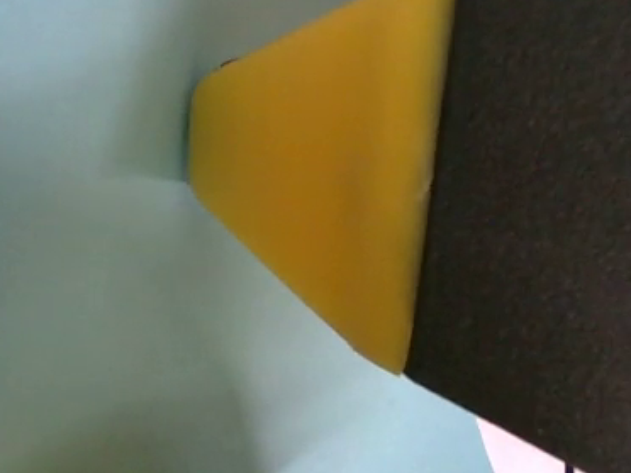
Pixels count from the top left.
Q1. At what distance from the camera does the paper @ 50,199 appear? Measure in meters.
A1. 0.076 m

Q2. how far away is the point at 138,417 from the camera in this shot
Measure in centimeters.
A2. 8.5 cm

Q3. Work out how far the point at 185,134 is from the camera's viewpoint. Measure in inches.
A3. 3.4 in

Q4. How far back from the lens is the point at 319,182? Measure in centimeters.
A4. 6.3 cm

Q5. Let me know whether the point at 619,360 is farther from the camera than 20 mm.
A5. Yes

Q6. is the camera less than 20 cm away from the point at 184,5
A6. Yes

